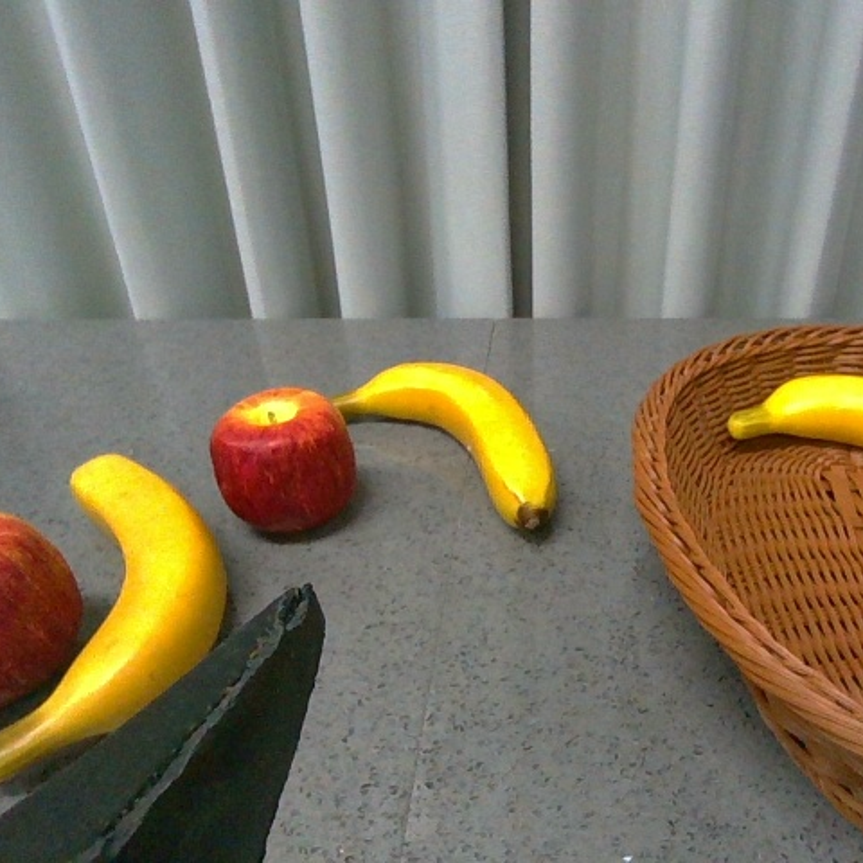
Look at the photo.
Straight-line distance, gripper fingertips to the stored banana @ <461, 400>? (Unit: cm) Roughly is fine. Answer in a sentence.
The separation between the fingertips and the stored banana @ <461, 400> measures 33 centimetres.
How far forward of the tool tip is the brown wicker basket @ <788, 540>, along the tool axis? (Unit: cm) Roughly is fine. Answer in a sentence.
The brown wicker basket lies ahead of the gripper tips, along the gripper axis, by 20 centimetres.
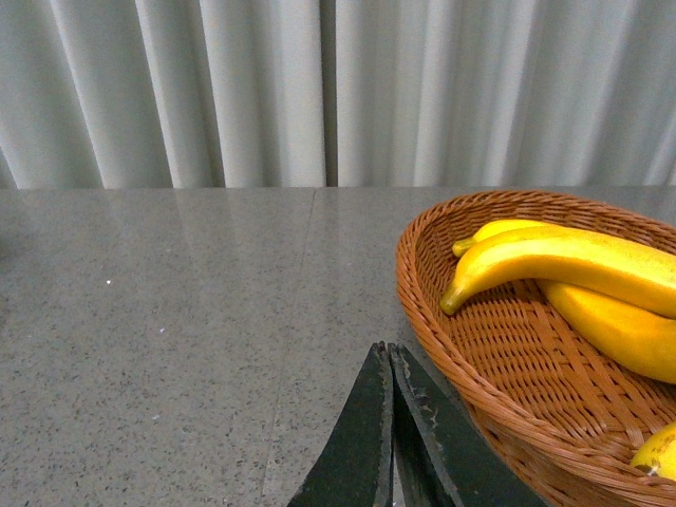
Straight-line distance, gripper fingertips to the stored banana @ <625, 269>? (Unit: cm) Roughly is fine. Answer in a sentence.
The separation between the fingertips and the stored banana @ <625, 269> measures 27 centimetres.
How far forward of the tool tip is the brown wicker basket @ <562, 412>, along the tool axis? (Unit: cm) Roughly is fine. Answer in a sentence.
The brown wicker basket lies ahead of the gripper tips, along the gripper axis, by 10 centimetres.
